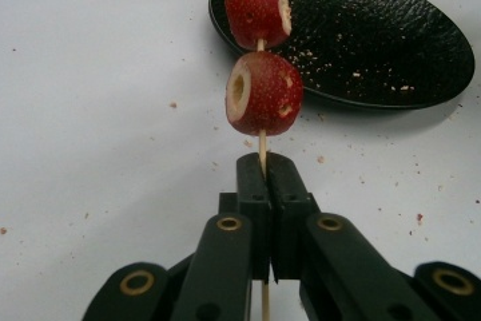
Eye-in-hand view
Input: If the robot picked up the cored red fruit seen at (265, 84), would it need to carry it left or right to reach the black round plate seen at (378, 52)? Answer in JSON.
Output: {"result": "right"}
Input: hey, quick one: if someone slid the cored red fruit seen at (265, 84) over to the black round plate seen at (378, 52), would it be getting closer to the camera or farther from it? Answer in JSON.
Output: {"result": "farther"}
Input: Estimate the width of the cored red fruit seen at (265, 84): is it below 1.1 centimetres? Answer in JSON.
Output: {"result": false}
